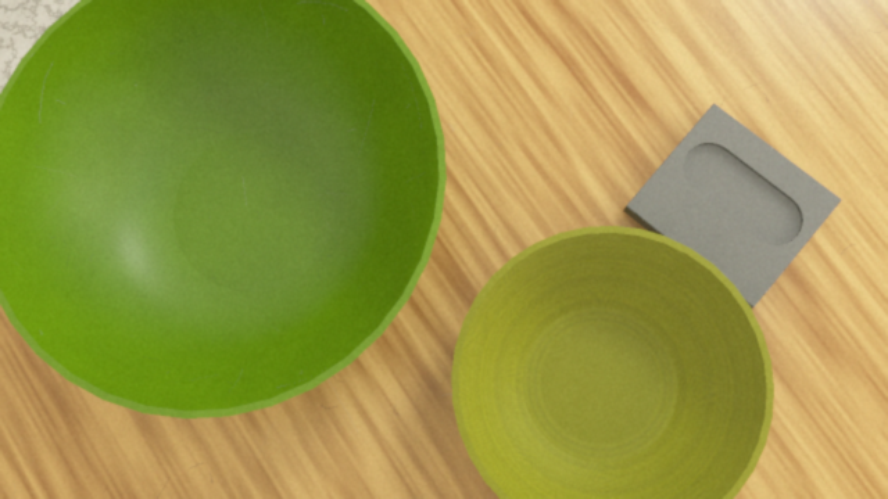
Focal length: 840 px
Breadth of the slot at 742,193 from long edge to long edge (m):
0.025 metres
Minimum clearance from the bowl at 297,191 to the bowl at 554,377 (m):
0.028 metres
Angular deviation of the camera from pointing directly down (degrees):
11°
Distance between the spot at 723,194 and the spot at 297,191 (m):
0.203 metres
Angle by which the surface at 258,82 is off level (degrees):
38°
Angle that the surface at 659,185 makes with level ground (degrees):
0°
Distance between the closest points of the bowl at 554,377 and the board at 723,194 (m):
0.019 metres
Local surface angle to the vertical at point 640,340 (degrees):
87°
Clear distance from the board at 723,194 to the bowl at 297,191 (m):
0.095 metres
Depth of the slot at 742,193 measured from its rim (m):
0.003 metres
